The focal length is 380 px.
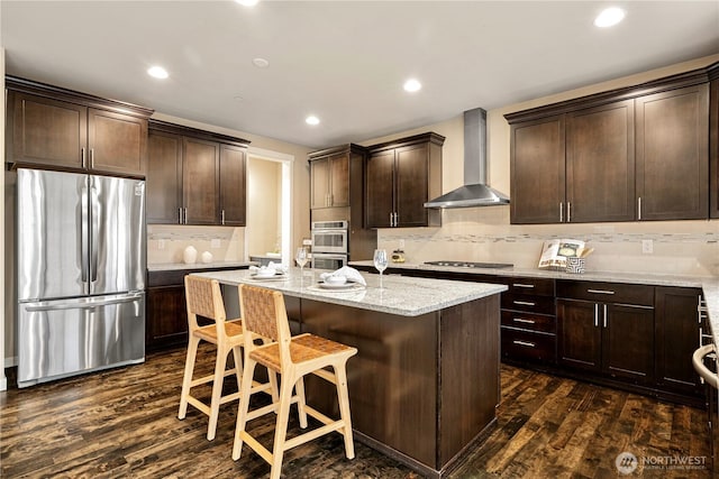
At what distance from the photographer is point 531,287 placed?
11.3 feet

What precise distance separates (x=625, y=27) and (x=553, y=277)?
193cm

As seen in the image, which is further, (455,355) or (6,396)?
(6,396)

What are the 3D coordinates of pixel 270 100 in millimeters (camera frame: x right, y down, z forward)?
(-940, -1467, 3996)

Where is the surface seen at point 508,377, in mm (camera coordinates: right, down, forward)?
(1298, 1205, 3309)

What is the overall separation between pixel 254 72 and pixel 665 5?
117 inches

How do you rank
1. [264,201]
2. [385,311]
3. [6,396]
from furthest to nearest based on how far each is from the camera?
1. [264,201]
2. [6,396]
3. [385,311]

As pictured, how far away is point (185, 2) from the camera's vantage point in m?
2.34

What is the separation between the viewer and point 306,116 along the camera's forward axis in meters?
4.51

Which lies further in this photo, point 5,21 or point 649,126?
point 649,126

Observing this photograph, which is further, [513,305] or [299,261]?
[513,305]

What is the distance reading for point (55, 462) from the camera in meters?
2.05

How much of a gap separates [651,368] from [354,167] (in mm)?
3795

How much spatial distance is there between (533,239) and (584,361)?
1344mm

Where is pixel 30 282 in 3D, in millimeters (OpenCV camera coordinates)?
(-2706, 351, 3125)

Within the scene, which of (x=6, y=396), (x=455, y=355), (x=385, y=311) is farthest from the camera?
(x=6, y=396)

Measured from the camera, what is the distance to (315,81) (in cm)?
352

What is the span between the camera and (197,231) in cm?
483

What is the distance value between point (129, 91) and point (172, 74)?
722 mm

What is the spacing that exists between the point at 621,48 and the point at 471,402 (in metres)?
2.86

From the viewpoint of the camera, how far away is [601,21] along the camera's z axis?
8.32 feet

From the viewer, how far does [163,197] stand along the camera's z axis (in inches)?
167

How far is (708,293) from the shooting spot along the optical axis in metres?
2.19
